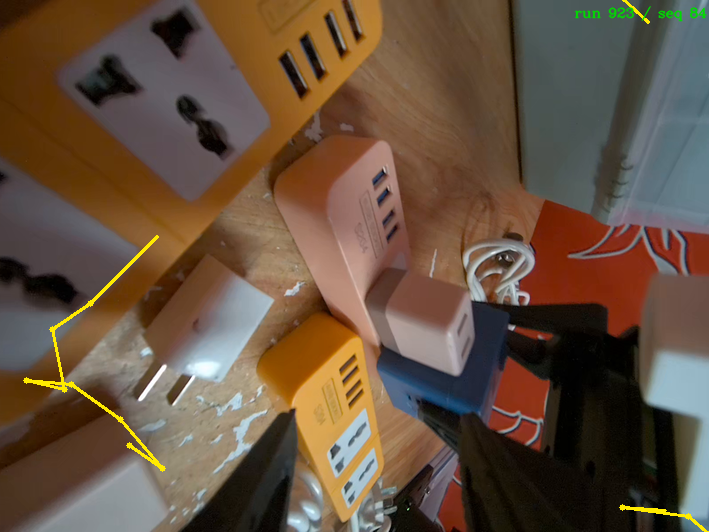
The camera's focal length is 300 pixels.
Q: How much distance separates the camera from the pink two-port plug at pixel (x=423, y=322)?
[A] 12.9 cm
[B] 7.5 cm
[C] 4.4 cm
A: A
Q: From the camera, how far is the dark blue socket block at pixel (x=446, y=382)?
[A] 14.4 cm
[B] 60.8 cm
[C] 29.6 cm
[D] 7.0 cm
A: A
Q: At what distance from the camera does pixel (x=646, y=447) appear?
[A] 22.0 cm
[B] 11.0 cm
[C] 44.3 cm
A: B
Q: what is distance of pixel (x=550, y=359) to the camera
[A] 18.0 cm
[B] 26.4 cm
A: A
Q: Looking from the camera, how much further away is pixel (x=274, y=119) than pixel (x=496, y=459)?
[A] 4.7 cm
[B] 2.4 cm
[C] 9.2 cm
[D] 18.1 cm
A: B
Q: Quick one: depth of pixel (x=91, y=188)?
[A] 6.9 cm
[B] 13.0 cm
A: A
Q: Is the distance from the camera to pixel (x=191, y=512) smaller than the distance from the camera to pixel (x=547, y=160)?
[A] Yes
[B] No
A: A
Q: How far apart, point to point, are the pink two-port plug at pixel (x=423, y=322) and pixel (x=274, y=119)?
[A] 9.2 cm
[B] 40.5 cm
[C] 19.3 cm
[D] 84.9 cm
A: A
